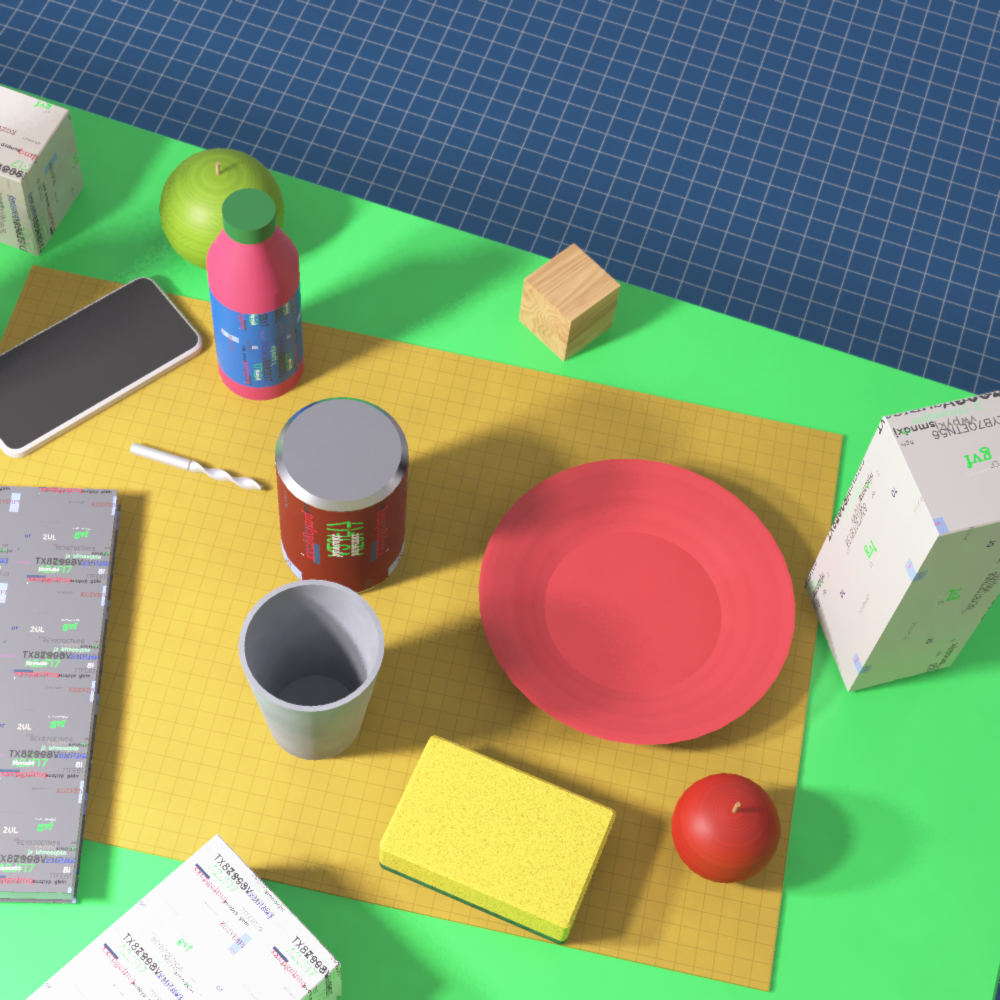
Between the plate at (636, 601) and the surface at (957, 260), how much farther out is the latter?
36.9 in
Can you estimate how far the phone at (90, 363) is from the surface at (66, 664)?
8.3 in
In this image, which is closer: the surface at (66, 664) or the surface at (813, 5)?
The surface at (66, 664)
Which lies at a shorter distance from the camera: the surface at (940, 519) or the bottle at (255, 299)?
The surface at (940, 519)
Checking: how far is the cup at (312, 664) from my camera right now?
41.9 in
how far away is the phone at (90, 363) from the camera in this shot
45.8 in
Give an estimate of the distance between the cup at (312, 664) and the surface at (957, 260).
47.8 in
